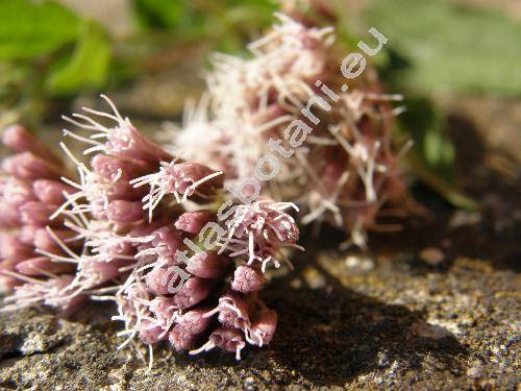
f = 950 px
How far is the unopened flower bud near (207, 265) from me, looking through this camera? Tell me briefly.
Roughly 0.072 m.
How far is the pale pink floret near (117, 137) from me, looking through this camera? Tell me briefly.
Roughly 0.076 m.
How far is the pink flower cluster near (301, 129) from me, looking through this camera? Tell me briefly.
Roughly 0.085 m.
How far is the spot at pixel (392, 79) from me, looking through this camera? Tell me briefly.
Roughly 0.104 m.
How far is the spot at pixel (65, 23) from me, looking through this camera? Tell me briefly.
Roughly 0.099 m.
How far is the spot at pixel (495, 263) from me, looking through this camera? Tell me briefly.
Roughly 0.083 m.
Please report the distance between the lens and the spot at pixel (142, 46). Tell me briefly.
Looks like 0.110 m.
